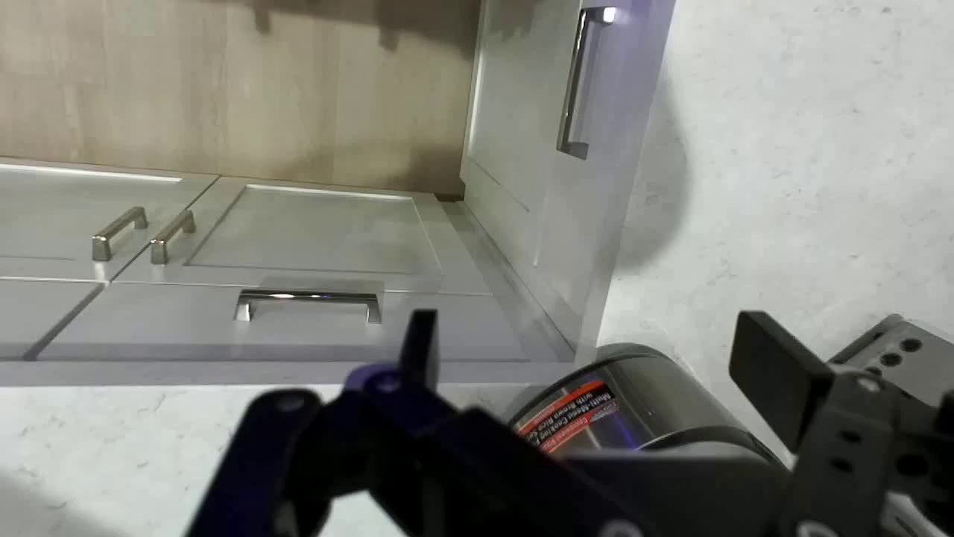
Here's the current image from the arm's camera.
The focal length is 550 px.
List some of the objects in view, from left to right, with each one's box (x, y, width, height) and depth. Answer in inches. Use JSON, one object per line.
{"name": "white kitchen cabinet", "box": [0, 159, 215, 122], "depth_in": 29.3}
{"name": "white kitchen cabinet", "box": [0, 280, 101, 81], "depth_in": 20.1}
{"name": "white kitchen cabinet", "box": [118, 178, 371, 117], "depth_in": 32.1}
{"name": "white kitchen cabinet", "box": [461, 0, 212, 365], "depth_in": 24.6}

